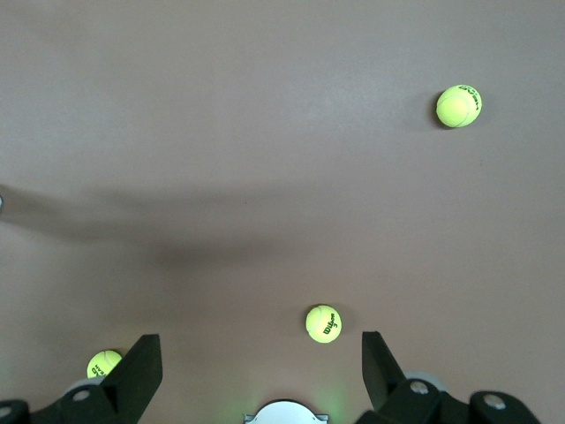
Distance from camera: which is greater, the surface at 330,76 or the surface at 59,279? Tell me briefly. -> the surface at 59,279
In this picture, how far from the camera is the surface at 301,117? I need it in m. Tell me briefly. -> It's about 0.609m away.
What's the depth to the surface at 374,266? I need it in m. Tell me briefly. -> The camera is 0.665m from the surface at 374,266.
